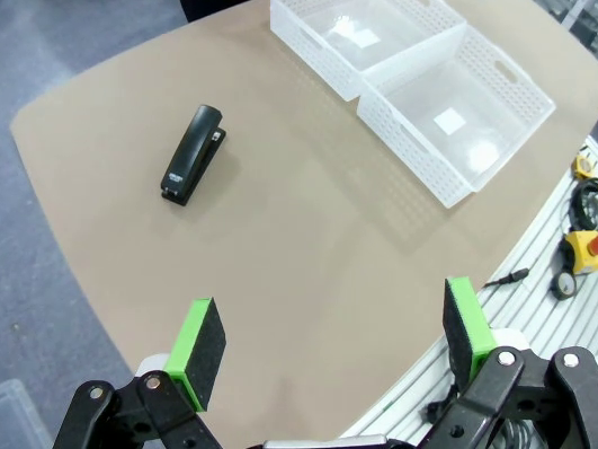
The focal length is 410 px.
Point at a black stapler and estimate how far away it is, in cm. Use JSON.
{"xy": [202, 139], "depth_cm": 46.7}
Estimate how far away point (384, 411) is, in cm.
52.1
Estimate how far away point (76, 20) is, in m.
1.876
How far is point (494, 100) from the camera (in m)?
0.656
